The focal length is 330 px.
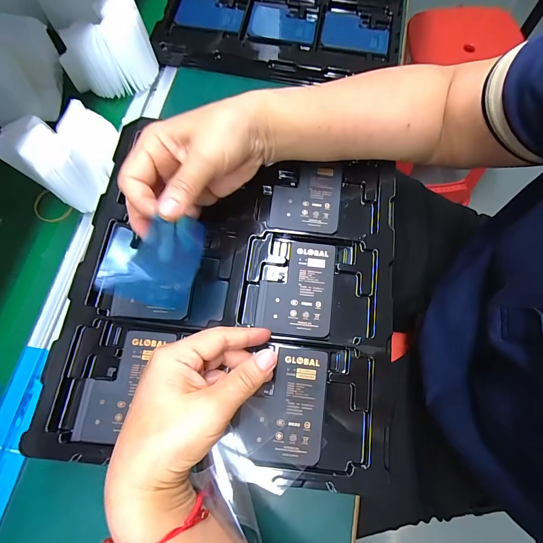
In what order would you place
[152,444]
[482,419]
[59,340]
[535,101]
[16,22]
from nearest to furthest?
[152,444] < [535,101] < [482,419] < [59,340] < [16,22]

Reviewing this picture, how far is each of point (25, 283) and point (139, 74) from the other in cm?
28.9

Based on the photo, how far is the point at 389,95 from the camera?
29.5 centimetres

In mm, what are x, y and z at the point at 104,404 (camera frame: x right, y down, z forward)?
(-133, 108, 271)

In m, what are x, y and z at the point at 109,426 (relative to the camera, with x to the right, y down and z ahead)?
(-0.126, 0.123, 0.264)

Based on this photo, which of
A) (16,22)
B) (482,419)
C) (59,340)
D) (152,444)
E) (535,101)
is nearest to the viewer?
(152,444)

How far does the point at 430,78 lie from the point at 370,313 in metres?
0.23

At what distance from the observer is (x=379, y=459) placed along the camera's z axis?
0.41m

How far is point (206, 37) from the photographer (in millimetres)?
467

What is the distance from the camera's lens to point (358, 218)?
0.33 m

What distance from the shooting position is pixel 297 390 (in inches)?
10.55

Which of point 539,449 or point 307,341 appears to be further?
point 307,341

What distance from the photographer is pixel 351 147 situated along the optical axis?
12.16 inches

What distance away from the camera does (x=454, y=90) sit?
0.984 feet

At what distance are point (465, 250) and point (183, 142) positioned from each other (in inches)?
12.72

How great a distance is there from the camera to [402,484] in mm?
398

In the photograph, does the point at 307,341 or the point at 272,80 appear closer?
the point at 307,341

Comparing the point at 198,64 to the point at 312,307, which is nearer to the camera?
the point at 312,307

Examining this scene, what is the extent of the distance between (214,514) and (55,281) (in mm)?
290

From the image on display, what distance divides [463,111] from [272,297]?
24.1 centimetres

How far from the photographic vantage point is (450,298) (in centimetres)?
35.3

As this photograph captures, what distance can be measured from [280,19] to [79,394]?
1.726ft

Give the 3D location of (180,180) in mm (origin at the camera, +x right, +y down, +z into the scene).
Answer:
(-63, -64, 247)
